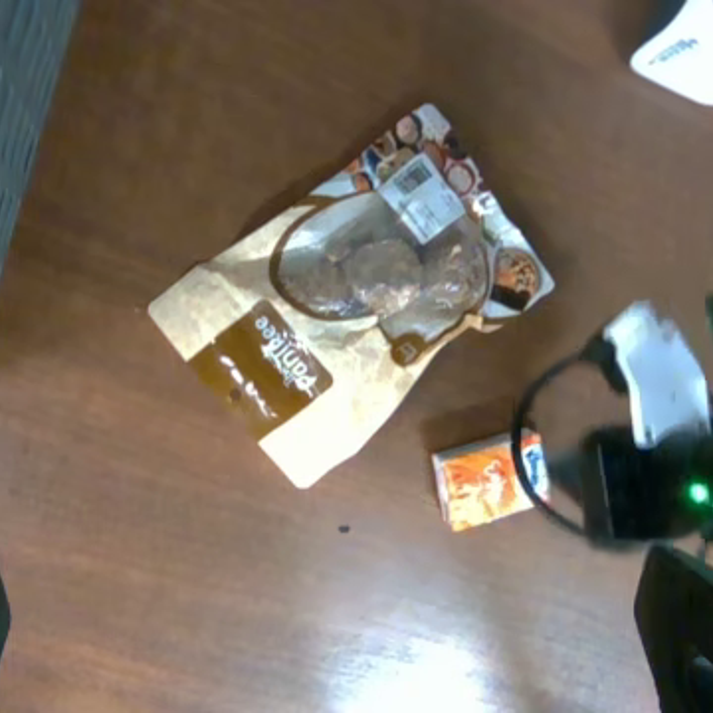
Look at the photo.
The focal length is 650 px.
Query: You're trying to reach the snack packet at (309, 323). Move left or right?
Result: left
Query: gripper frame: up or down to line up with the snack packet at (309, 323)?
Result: down
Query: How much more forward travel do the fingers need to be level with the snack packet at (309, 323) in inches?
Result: 12.0
